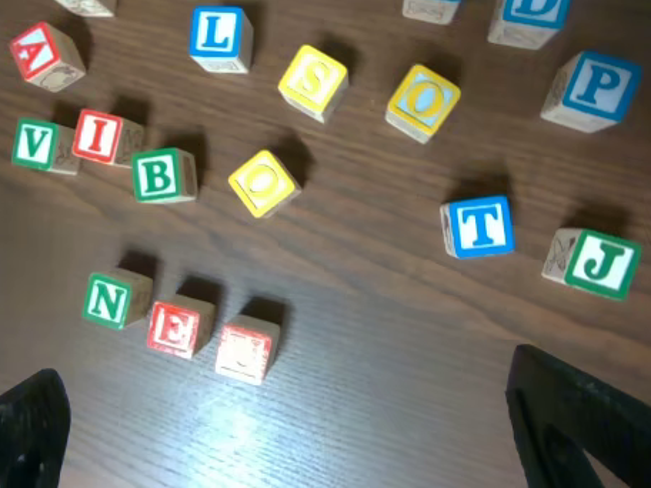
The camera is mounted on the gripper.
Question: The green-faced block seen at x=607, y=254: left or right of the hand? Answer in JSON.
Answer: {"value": "right"}

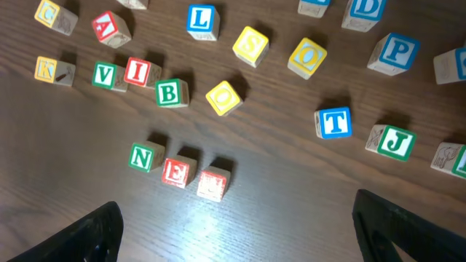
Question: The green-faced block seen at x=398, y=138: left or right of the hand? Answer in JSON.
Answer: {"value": "right"}

